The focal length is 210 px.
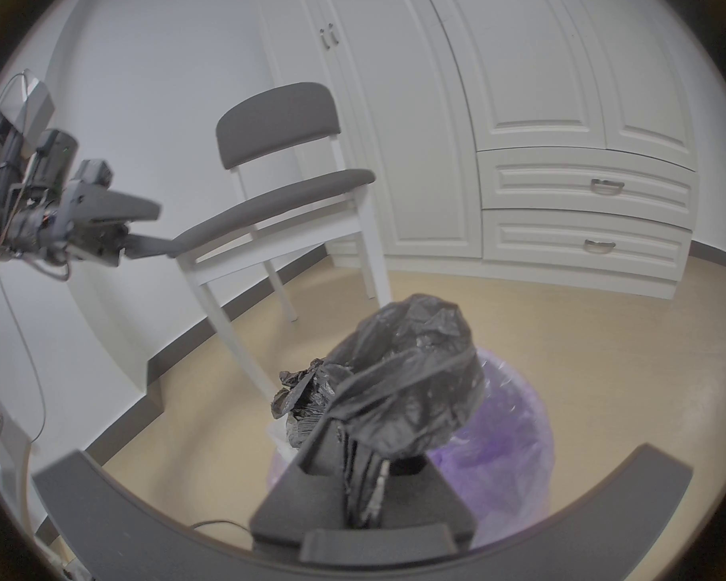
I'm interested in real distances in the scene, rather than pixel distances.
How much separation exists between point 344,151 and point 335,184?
0.65m

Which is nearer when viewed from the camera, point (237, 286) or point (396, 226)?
point (396, 226)

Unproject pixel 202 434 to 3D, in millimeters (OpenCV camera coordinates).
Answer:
(-440, 397, 401)

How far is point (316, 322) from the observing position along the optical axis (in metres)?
0.76

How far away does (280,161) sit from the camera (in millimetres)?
1039

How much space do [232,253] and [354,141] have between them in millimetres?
685

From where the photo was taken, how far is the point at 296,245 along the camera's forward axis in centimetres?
31.8

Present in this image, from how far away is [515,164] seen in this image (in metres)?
0.46

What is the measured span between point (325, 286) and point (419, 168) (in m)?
0.67

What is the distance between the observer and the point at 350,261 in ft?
3.63

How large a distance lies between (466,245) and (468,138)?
14.33 inches

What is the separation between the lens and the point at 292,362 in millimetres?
601

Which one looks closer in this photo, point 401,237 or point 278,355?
point 278,355

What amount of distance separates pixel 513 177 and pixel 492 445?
0.67 metres

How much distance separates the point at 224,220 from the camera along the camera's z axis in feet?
0.86

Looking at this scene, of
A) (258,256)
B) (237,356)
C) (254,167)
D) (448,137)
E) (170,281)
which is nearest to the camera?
(258,256)

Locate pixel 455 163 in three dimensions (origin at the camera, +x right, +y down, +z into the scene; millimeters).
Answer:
(298, -406, 565)

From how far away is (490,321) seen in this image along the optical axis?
542 mm

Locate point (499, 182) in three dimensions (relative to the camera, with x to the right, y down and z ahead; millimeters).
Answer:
(417, -328, 518)

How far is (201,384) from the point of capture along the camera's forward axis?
1.892 feet

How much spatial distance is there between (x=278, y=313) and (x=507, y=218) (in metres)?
0.97

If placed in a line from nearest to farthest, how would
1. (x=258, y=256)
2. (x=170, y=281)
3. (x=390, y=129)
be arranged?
1. (x=258, y=256)
2. (x=390, y=129)
3. (x=170, y=281)
